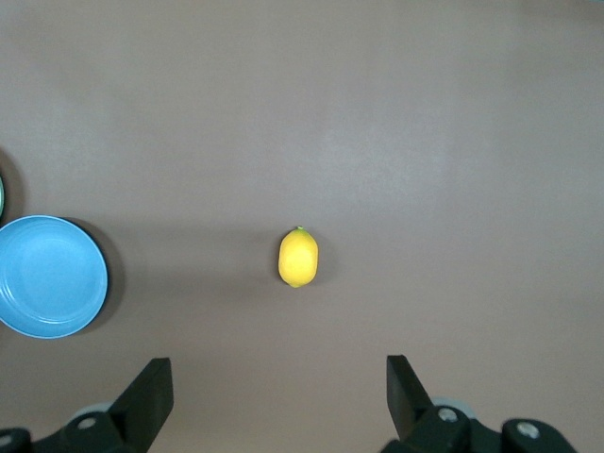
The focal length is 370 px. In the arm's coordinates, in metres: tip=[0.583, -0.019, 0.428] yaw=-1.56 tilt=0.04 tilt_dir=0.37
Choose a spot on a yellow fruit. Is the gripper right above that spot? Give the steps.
Yellow fruit: pixel (298, 252)
Where the gripper would land: (297, 247)
Offset right in the picture ≈ 0.001 m
Offset up in the picture ≈ -0.007 m
Picture right, in the arm's axes = (cos(yaw), sin(yaw)) = (cos(-1.56), sin(-1.56)) = (0.011, -1.000)
Picture up, in the arm's axes = (-sin(yaw), cos(yaw)) = (1.000, 0.011)
Move = offset right × picture right + offset up × picture up = 0.001 × (0.011, -1.000) + (-0.007) × (1.000, 0.011) = (-0.007, -0.001) m
Goal = tip + move = (0.583, -0.019) + (-0.007, -0.001) = (0.576, -0.020) m
Length of the move = √((-0.007)² + (-0.001)²) = 0.007 m
Lined up (within 0.02 m)? 0.007 < 0.02, so yes
